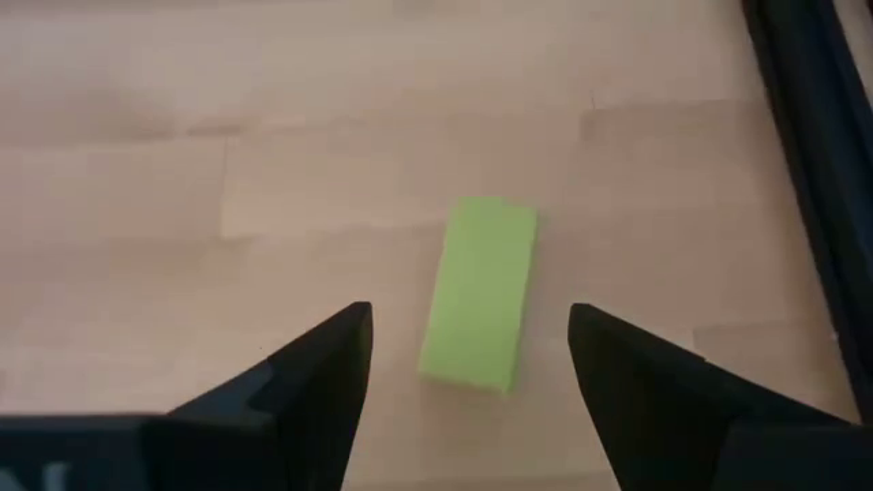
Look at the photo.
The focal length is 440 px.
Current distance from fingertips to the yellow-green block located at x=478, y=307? Measured at the fingertips, my distance to the yellow-green block located at x=478, y=307 is 30 mm.
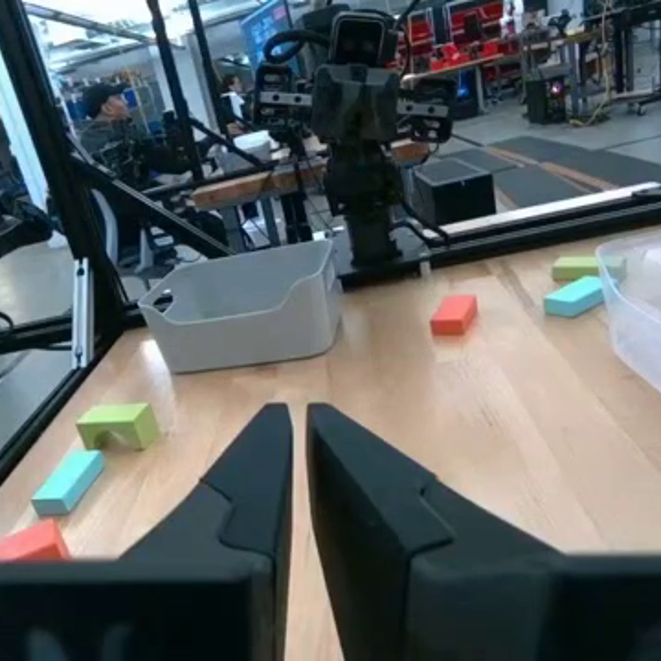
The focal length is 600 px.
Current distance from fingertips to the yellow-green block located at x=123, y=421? Measured at the fingertips, my distance to the yellow-green block located at x=123, y=421 is 404 mm.
